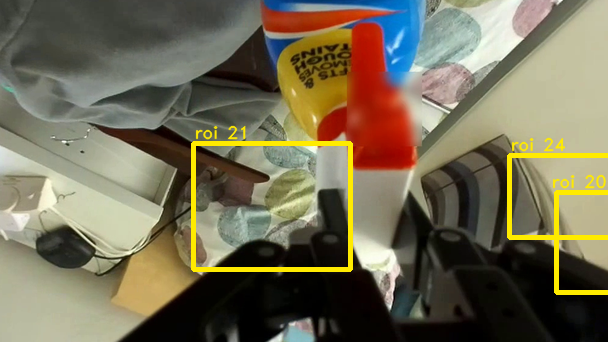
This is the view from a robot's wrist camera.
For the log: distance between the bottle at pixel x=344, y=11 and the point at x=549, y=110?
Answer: around 14.6 inches
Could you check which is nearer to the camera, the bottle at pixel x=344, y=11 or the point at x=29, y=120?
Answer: the bottle at pixel x=344, y=11
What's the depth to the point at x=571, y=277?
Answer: around 4.3 inches
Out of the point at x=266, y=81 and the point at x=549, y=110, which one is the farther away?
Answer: the point at x=266, y=81
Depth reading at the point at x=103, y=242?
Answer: around 43.2 inches
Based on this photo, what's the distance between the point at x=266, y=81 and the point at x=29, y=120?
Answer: around 25.1 inches
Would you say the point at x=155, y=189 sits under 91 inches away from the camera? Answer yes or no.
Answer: yes
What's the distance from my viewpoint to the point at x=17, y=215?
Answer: around 38.5 inches
